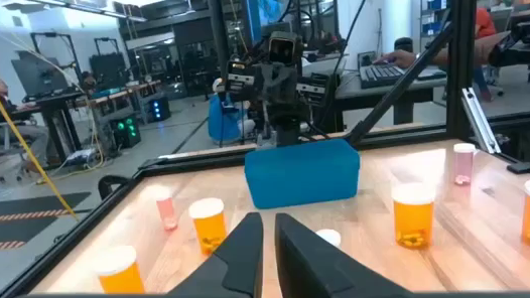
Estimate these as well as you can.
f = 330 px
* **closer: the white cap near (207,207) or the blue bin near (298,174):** The white cap
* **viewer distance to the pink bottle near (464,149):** 483mm
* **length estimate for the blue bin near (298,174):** 174mm
